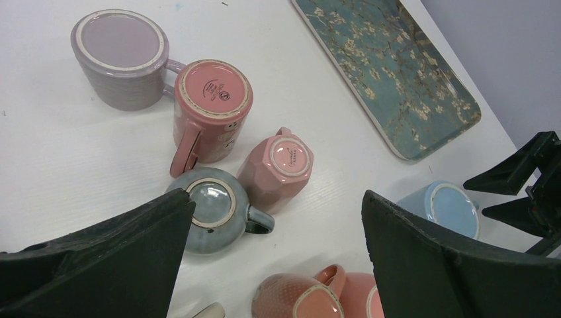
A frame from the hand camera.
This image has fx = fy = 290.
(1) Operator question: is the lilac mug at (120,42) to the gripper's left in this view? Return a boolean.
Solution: true
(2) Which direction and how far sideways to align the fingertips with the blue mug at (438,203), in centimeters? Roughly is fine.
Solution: 22 centimeters to the right
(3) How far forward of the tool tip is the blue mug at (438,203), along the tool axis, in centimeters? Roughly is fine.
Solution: 13 centimeters
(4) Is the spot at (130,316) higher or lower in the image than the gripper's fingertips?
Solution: lower
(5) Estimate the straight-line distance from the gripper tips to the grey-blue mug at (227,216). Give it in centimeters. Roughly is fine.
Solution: 16 centimeters
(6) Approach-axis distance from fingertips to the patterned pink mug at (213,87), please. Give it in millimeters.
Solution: 182 millimeters
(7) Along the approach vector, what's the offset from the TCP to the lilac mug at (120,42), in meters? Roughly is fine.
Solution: 0.23 meters
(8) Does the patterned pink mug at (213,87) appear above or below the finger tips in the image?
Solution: above
